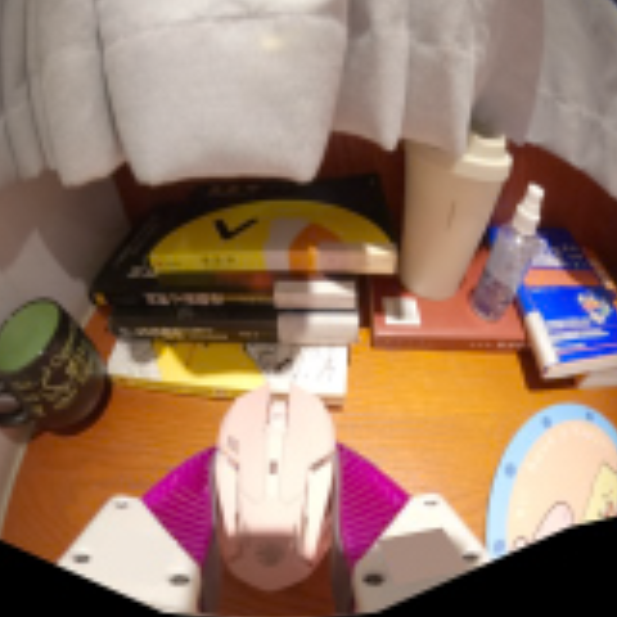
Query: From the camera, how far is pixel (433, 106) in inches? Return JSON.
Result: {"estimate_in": 5.8}
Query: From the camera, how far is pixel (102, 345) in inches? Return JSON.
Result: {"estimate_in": 12.2}
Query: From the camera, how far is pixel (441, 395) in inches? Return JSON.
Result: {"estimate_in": 10.6}
